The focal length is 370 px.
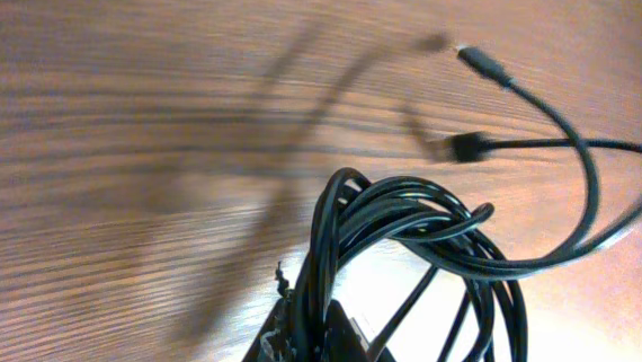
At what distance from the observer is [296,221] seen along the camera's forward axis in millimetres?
143

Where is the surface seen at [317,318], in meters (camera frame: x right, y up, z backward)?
(-0.001, -0.031, -0.081)

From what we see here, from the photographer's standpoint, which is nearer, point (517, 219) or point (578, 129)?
point (517, 219)

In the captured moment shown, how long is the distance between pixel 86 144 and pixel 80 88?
1.6 cm

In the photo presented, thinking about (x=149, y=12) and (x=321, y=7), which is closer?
(x=149, y=12)

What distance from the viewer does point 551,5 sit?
0.281 m

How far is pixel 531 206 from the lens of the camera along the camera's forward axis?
26.2 centimetres

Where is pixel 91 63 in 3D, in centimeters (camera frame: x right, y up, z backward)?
(-6.4, 3.3, -10.2)

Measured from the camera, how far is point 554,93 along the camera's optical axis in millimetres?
285

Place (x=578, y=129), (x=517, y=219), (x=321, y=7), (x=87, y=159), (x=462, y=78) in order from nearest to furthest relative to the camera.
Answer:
(x=87, y=159) < (x=321, y=7) < (x=462, y=78) < (x=517, y=219) < (x=578, y=129)

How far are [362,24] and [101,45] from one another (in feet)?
0.345

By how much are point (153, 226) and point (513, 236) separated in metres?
0.227

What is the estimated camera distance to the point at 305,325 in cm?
7.8

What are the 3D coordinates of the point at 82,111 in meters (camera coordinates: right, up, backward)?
(-0.066, 0.019, -0.100)

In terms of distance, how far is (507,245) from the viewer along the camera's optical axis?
243mm

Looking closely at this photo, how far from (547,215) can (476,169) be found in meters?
0.105

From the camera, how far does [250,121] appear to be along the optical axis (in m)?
0.131

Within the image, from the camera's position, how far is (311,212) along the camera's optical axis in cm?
14.7

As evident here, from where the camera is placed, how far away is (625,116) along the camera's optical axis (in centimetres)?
39.2

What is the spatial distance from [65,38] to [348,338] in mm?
106

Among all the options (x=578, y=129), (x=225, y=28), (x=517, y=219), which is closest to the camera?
(x=225, y=28)

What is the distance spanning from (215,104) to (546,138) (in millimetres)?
258

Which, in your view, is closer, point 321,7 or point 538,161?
point 321,7
